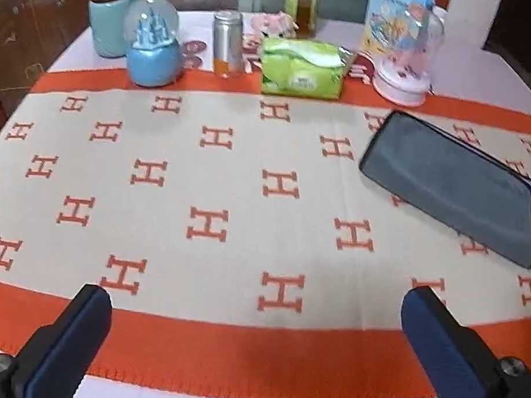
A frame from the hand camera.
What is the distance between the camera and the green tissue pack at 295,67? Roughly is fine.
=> 0.55 m
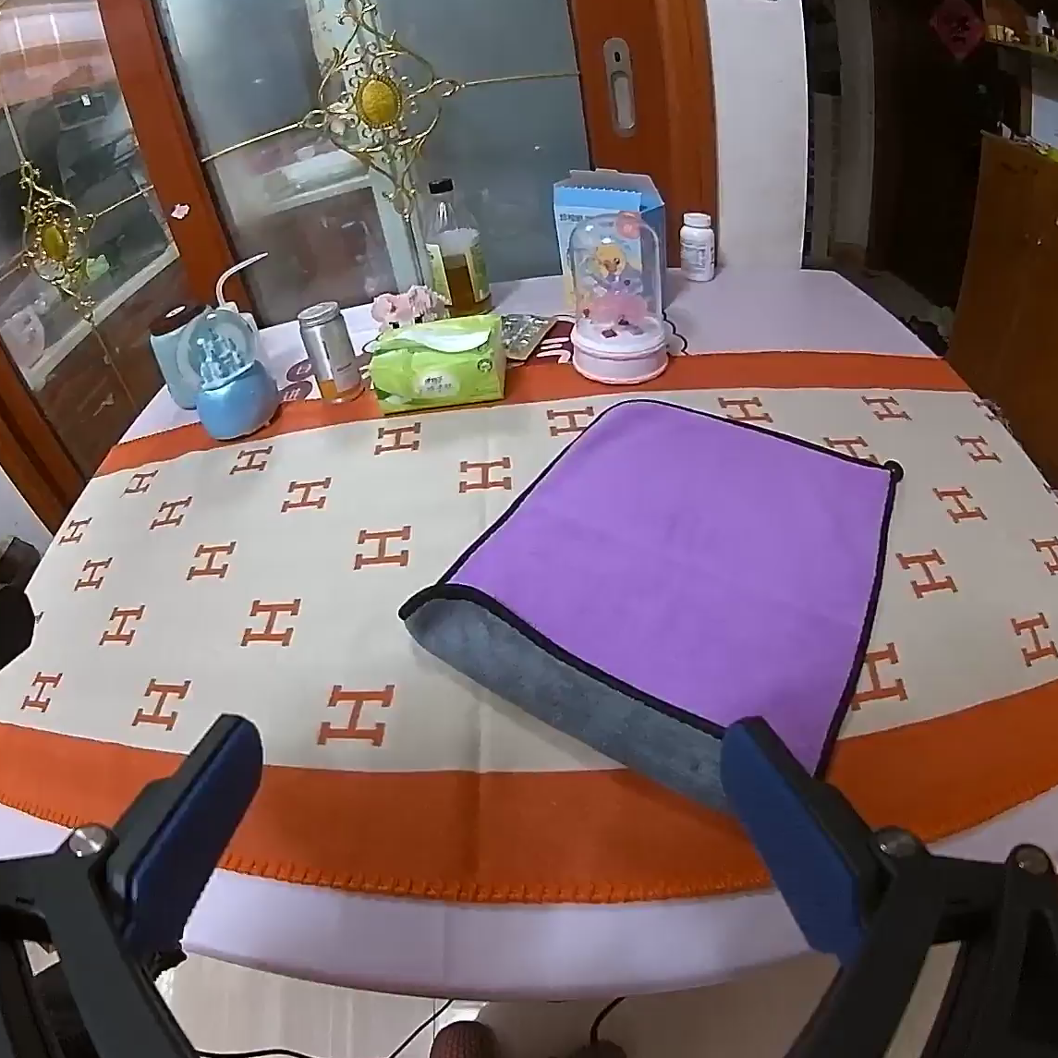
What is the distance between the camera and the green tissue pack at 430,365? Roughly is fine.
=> 0.54 m
